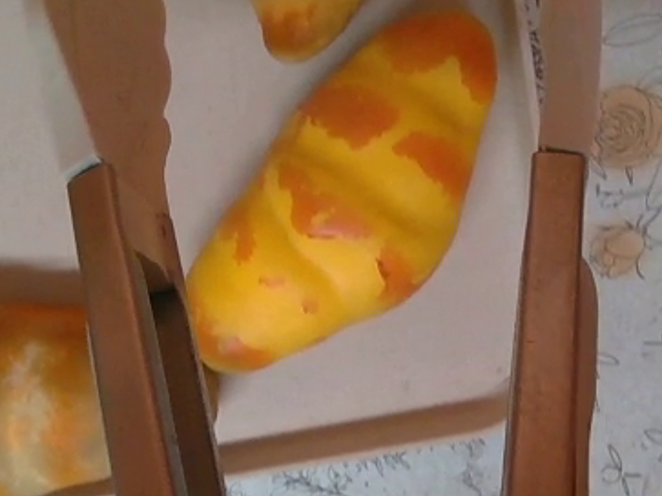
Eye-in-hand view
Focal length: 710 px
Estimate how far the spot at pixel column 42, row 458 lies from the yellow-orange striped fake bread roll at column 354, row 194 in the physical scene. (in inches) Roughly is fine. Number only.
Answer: 5
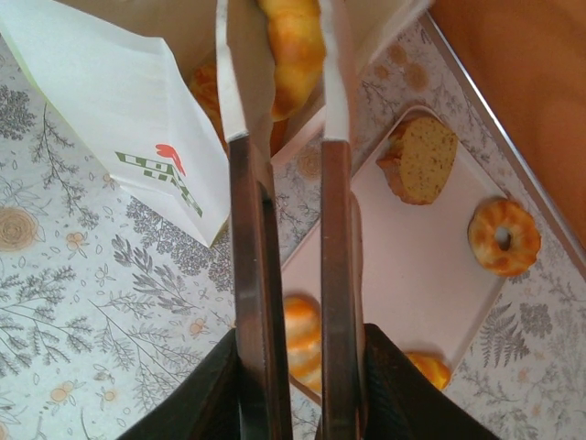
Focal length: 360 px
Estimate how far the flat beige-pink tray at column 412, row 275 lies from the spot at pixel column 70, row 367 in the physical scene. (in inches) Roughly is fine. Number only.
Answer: 15
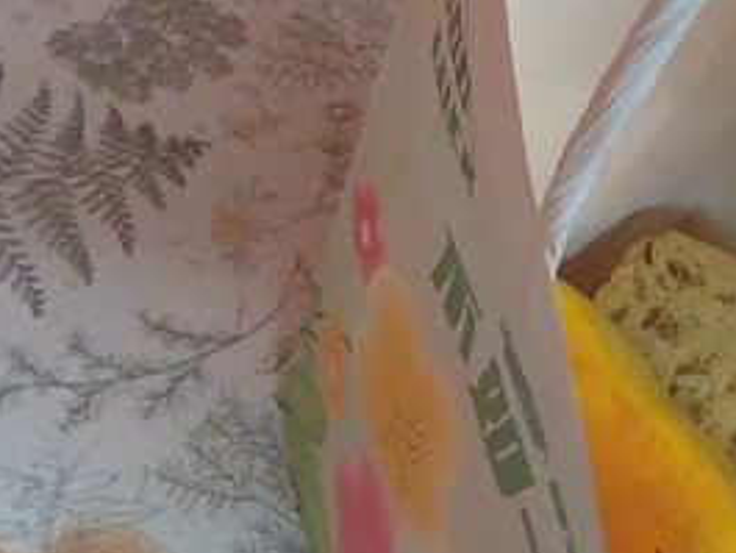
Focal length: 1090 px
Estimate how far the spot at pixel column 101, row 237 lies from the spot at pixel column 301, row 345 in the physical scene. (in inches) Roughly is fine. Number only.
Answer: 4
